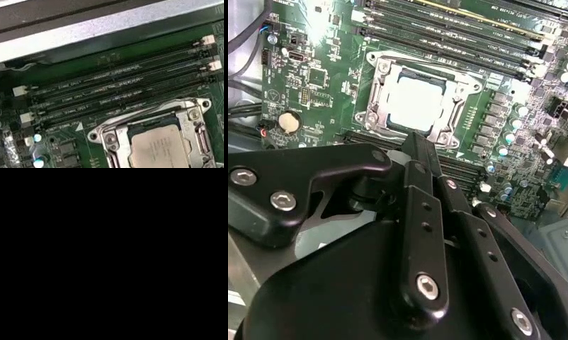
**Question:** For this image, determine the depth of the cpu at (162, 155). Use millimeters. Format: JSON
**Answer:** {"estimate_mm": 261}

**Question:** For this image, determine the depth of the surface at (113, 34). Use millimeters. Format: JSON
**Answer:** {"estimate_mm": 128}

**Question:** For this image, determine the depth of the surface at (189, 75). Use millimeters. Format: JSON
**Answer:** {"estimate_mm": 264}

**Question:** For this image, determine the depth of the surface at (175, 121). Use millimeters. Format: JSON
**Answer:** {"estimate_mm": 263}

**Question:** For this image, determine the depth of the surface at (55, 32). Use millimeters. Format: JSON
**Answer:** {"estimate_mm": 122}

**Question:** For this image, determine the depth of the surface at (38, 96). Use millimeters. Format: JSON
**Answer:** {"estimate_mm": 268}

**Question:** Depth reading at the surface at (162, 70)? Use millimeters. Format: JSON
**Answer:** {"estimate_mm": 266}

**Question:** What's the z-distance of the surface at (146, 38) from the camera? Use millimeters. Format: JSON
**Answer:** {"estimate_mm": 265}

